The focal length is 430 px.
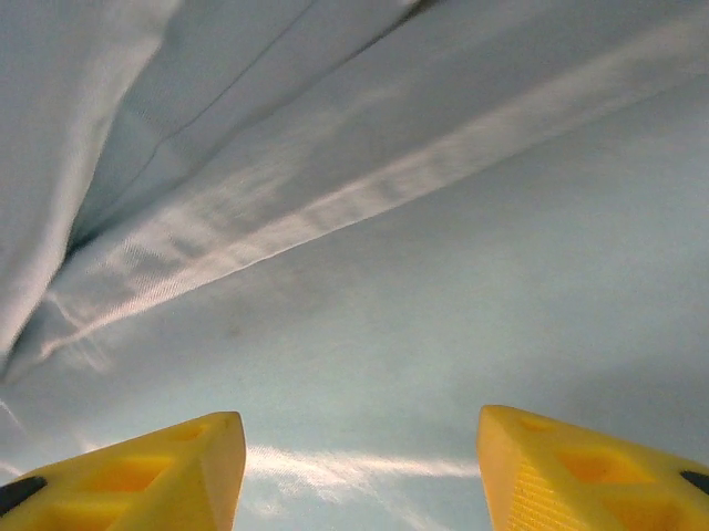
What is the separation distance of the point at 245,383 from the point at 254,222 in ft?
0.33

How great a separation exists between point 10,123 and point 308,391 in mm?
233

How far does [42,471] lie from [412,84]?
144 millimetres

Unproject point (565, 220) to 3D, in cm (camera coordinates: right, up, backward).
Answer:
(7.1, 1.5, -14.5)

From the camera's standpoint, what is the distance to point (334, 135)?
0.17m

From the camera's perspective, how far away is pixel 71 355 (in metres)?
0.32

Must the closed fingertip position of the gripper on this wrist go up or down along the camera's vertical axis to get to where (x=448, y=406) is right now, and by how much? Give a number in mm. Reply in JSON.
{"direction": "down", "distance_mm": 28}

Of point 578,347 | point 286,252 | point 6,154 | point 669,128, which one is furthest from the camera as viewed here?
point 6,154

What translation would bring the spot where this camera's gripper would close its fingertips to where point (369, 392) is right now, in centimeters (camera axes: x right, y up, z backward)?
(0.5, -2.6, -11.6)

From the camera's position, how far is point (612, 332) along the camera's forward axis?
0.15 metres

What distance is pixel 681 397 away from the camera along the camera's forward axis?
15.0 cm

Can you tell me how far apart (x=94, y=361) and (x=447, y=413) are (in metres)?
0.26

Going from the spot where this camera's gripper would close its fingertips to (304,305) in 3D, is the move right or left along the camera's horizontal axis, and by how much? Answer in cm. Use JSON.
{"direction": "left", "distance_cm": 2.6}

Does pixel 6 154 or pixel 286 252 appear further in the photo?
pixel 6 154

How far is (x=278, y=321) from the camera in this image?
0.22 meters

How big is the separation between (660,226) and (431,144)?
0.256ft

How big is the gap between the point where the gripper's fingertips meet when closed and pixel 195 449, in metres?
0.03

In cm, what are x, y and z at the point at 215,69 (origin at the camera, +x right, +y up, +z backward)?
(-5.9, 8.3, -18.1)

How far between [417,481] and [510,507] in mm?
158

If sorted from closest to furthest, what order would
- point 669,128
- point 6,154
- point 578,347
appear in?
point 669,128, point 578,347, point 6,154

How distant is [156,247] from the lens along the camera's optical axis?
0.23 metres

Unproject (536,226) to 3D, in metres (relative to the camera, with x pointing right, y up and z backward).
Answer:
(0.063, 0.014, -0.150)

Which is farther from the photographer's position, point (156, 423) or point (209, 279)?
point (156, 423)

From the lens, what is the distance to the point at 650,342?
0.484 ft

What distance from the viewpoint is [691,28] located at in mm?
115

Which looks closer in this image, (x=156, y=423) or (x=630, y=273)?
(x=630, y=273)

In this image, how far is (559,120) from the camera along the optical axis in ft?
0.44
